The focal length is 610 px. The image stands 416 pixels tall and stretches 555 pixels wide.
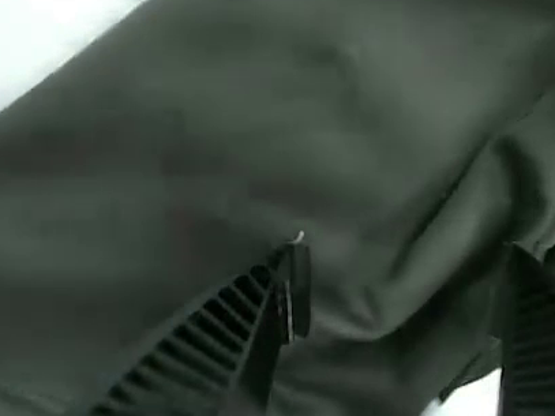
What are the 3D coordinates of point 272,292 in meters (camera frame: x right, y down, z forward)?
(-0.001, 0.016, 0.115)

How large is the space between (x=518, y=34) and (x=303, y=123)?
0.173 ft

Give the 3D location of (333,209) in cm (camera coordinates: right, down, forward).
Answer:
(1.3, 0.0, 14.7)

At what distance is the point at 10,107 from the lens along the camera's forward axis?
0.15m

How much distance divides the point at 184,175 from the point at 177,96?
0.02 meters

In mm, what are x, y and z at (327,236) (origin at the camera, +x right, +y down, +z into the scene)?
(12, 7, 149)

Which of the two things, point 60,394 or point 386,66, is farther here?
point 60,394

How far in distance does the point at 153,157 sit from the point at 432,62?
0.07m

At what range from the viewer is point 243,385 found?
98mm

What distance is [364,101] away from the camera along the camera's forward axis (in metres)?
0.14

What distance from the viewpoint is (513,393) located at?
0.285ft

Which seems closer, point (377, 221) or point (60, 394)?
point (377, 221)

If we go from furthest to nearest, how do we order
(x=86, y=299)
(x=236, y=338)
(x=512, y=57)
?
(x=86, y=299) → (x=512, y=57) → (x=236, y=338)

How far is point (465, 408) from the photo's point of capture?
0.632 ft

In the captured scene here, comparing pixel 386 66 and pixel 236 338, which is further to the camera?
pixel 386 66

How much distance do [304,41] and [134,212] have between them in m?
0.06

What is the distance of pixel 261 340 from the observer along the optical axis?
108 mm

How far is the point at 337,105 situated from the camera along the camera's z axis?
0.14 meters

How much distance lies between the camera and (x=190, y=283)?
0.16 metres

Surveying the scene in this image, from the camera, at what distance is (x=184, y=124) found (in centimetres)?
14.5

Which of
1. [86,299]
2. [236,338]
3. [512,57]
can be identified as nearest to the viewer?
[236,338]

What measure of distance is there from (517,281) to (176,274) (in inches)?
3.42
